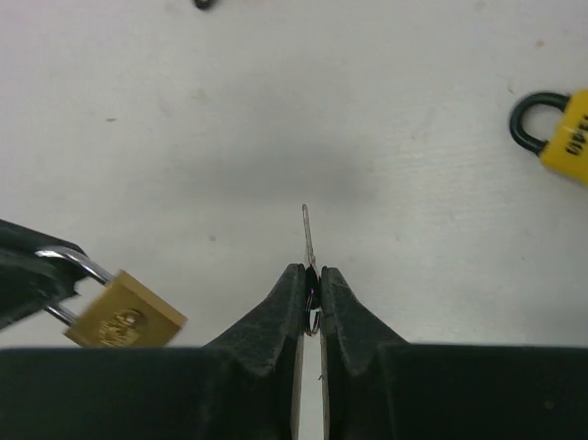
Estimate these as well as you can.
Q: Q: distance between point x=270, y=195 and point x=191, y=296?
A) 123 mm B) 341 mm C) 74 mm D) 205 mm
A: A) 123 mm
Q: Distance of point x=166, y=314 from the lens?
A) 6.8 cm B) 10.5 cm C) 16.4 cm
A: C) 16.4 cm
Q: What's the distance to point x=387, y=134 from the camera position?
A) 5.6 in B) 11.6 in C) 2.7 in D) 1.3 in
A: B) 11.6 in
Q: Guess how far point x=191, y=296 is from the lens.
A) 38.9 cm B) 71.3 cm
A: A) 38.9 cm
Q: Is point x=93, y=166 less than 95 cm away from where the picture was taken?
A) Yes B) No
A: A) Yes
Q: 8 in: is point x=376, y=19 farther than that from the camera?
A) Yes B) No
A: A) Yes
